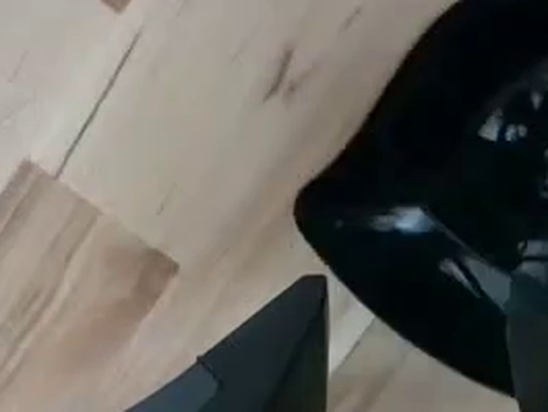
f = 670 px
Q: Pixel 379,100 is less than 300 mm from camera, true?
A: yes
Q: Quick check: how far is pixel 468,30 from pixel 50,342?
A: about 119 mm
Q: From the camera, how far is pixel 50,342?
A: about 167 mm
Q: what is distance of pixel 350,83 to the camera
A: about 151 mm
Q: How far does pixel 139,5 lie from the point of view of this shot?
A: about 154 mm
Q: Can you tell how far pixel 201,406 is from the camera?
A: about 65 mm
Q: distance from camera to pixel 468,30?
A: about 128 mm
